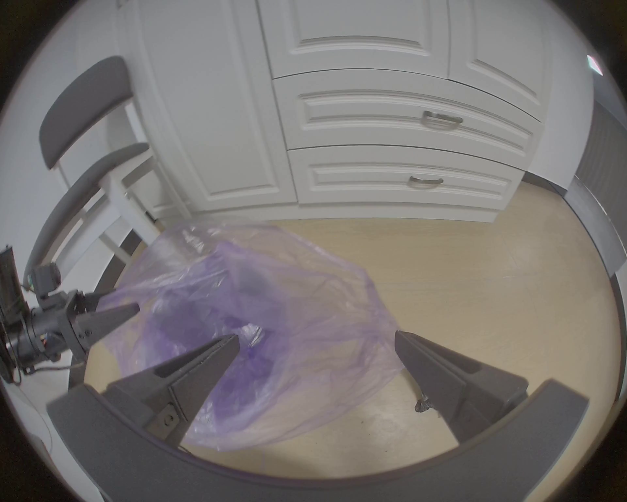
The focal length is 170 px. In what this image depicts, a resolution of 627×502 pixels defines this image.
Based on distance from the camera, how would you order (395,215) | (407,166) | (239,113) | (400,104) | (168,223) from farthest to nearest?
1. (168,223)
2. (395,215)
3. (407,166)
4. (239,113)
5. (400,104)

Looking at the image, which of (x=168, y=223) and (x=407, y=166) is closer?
(x=407, y=166)

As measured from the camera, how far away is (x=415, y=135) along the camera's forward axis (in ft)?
1.092

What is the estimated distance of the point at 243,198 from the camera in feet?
1.826

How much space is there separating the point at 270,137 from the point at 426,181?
451mm

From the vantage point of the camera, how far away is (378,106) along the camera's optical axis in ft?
0.976

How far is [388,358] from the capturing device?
31.1cm

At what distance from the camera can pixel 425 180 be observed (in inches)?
16.29

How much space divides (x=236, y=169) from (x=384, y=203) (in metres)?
0.487

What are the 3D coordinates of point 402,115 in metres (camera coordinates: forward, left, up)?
(0.302, -0.207, 0.317)

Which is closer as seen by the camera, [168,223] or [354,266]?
[354,266]

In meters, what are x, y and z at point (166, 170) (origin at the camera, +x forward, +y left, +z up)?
(0.460, 0.538, 0.297)

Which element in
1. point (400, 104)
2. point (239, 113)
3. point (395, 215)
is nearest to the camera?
point (400, 104)

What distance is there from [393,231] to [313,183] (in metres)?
0.306

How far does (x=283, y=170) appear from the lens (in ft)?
1.524

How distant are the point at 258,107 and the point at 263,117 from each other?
28 mm

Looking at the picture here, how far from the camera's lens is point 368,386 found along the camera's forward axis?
0.285m

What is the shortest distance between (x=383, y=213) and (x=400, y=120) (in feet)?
1.003

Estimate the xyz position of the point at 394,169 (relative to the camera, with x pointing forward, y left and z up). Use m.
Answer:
(0.420, -0.226, 0.229)

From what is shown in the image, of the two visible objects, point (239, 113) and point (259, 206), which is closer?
point (239, 113)

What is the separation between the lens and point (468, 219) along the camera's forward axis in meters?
0.509

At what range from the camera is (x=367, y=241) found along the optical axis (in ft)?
1.724

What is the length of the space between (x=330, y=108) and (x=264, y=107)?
0.160 metres
